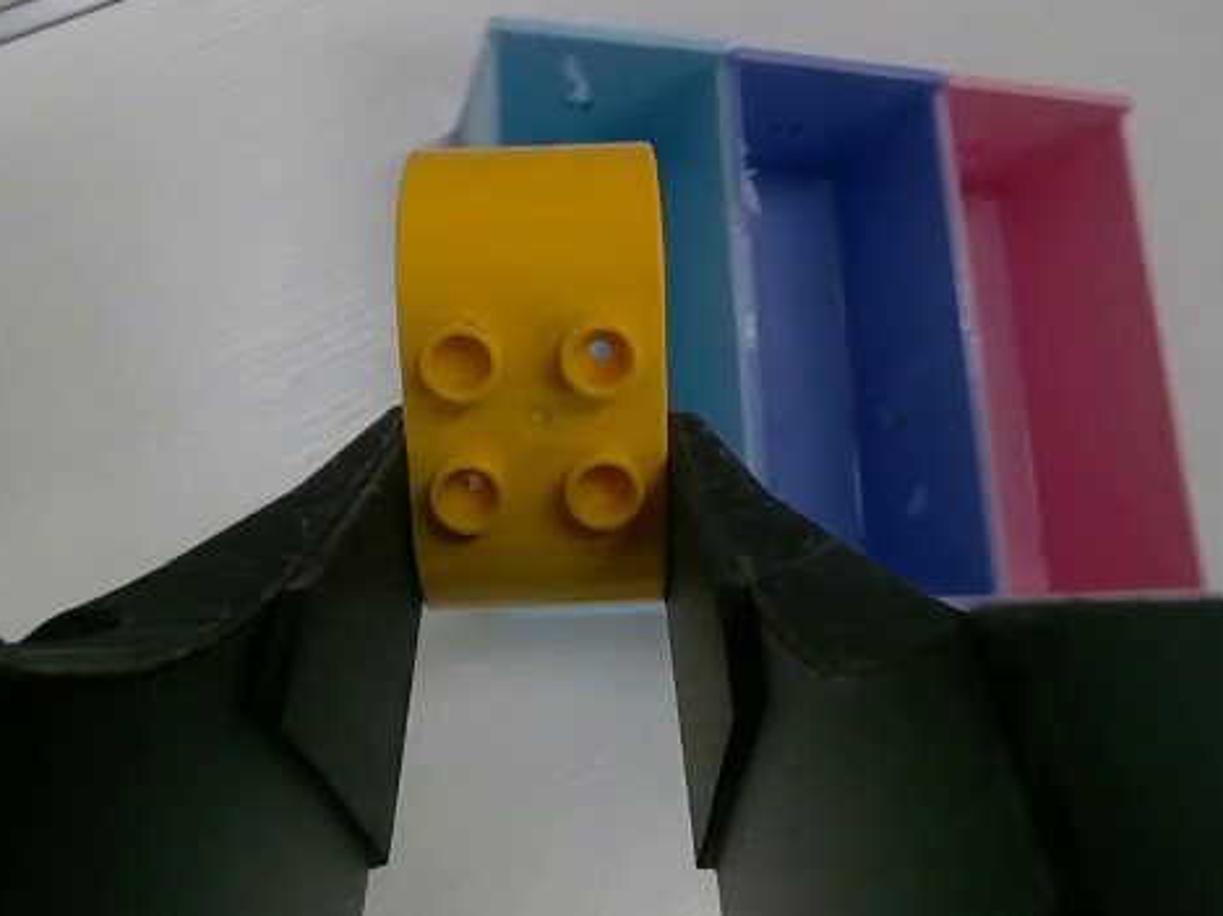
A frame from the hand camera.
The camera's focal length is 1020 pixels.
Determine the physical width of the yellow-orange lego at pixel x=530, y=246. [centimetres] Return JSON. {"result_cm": 3}
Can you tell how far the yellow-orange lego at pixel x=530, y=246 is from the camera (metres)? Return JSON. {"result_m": 0.12}
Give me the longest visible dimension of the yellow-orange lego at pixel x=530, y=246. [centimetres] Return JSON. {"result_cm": 6}
